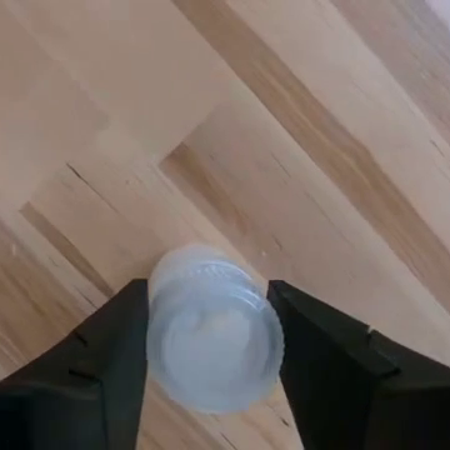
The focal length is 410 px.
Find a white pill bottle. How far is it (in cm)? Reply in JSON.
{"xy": [214, 328], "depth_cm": 8.8}
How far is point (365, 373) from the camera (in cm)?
6.1
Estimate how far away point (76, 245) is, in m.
0.145
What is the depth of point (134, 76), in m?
0.142
